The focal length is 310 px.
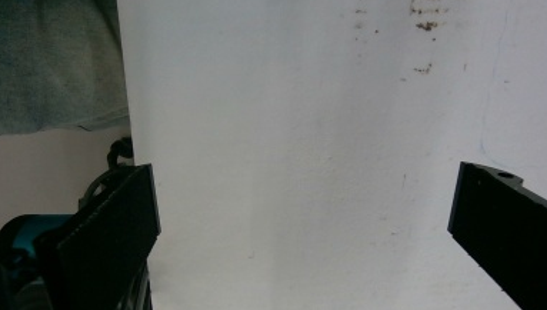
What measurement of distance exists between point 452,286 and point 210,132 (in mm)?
279

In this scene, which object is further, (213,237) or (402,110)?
(213,237)

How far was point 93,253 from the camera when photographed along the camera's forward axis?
0.217 ft

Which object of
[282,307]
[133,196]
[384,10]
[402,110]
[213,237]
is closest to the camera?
[133,196]

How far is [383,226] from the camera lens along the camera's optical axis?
287 millimetres

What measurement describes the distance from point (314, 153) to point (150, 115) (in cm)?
14.1

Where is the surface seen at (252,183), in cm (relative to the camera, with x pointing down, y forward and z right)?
(2.5, 27.2, -1.9)

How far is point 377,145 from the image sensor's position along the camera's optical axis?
0.266 m

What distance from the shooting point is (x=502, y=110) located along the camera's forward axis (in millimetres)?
262

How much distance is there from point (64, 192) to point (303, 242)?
94.1 cm

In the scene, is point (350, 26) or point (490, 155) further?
point (490, 155)

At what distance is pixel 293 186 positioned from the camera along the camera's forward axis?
27.4cm

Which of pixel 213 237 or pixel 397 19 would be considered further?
pixel 213 237

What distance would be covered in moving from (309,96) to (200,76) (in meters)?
0.089

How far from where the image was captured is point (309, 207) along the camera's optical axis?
0.918ft

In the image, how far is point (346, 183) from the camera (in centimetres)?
27.5

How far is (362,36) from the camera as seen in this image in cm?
24.3

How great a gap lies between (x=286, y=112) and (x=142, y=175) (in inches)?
7.06

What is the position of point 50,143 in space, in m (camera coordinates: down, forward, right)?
(-0.034, 0.905, -0.661)

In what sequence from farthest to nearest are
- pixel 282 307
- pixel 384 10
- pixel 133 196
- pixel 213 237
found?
pixel 282 307 → pixel 213 237 → pixel 384 10 → pixel 133 196

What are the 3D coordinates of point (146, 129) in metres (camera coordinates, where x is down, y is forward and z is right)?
(-0.021, 0.257, -0.106)

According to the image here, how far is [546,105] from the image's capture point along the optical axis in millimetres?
262

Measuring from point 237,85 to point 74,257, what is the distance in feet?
0.670
